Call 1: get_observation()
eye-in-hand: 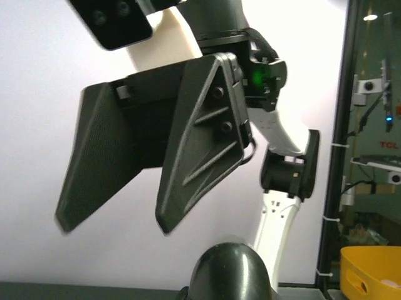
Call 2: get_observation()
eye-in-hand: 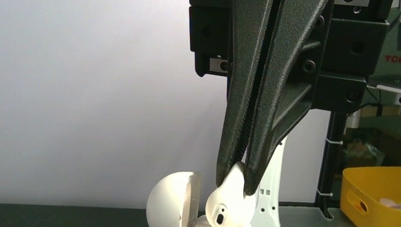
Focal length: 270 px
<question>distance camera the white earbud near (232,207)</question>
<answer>81 millimeters</answer>
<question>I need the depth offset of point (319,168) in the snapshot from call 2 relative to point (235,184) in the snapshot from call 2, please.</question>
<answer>681 millimeters</answer>
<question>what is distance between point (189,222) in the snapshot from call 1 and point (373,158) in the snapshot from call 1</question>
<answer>513 millimeters</answer>
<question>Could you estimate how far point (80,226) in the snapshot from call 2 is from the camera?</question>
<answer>687 millimeters</answer>
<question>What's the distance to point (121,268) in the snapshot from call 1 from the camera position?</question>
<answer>754 millimeters</answer>
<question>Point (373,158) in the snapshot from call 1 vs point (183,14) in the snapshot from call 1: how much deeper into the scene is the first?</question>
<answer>424 millimeters</answer>
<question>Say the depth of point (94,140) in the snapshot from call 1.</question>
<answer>163 millimeters</answer>
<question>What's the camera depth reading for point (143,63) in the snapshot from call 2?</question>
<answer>703 millimeters</answer>
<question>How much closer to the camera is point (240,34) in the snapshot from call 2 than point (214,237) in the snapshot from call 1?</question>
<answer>636 millimeters</answer>
